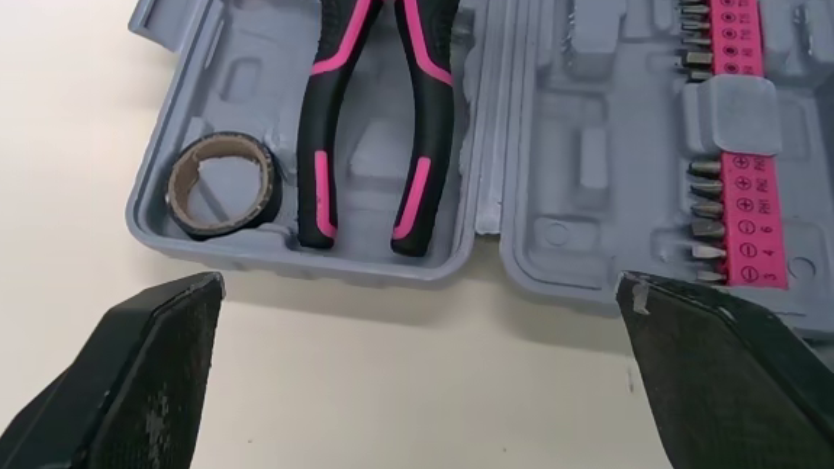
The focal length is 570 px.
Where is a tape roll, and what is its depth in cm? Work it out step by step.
Position in the image: (222, 145)
Edges: (167, 198), (277, 168)
Size in the image = √((277 - 167)² + (198 - 168)²) = 114 px
Physical size ≈ 4.0 cm
Distance from the camera = focal length · physical size / size in the image = 570 · 4.0 / 114 = 20.0 cm
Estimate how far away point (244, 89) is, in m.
0.230
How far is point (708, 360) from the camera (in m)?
0.074
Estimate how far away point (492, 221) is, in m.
0.181
